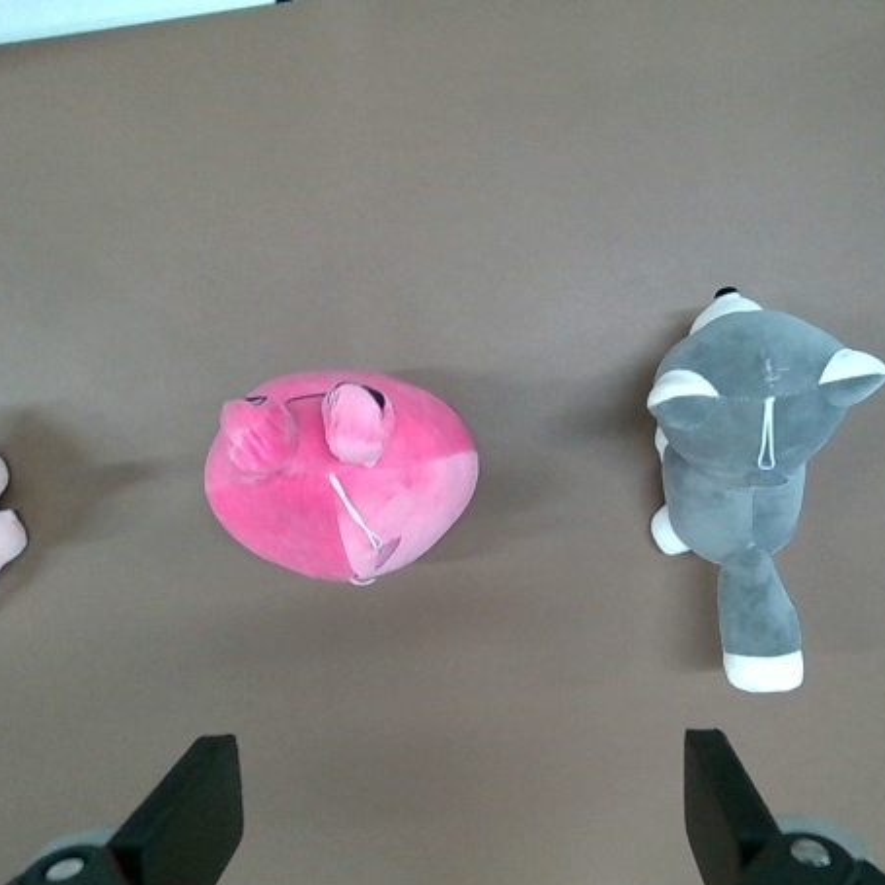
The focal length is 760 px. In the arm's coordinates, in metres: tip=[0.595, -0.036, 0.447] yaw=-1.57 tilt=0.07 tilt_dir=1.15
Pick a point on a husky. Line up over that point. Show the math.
Husky: at (753, 459)
Going straight down, the gripper lands at: (531, 496)
Error right in the image ≈ 0.141 m
Error up in the image ≈ 0.040 m
Image right, in the arm's axes = (cos(yaw), sin(yaw)) = (cos(-1.57), sin(-1.57)) = (0.001, -1.000)
Image up, in the arm's axes = (-sin(yaw), cos(yaw)) = (1.000, 0.001)
Move = error right * image right + error up * image up = 0.141 * (0.001, -1.000) + 0.040 * (1.000, 0.001) = (0.040, -0.141) m
Target = tip + move = (0.595, -0.036) + (0.040, -0.141) = (0.635, -0.177) m
Length of the move = sqrt(0.040^2 + (-0.141)^2) = 0.147 m
Lined up already (within 0.02 m)? 0.147 >= 0.02, so no
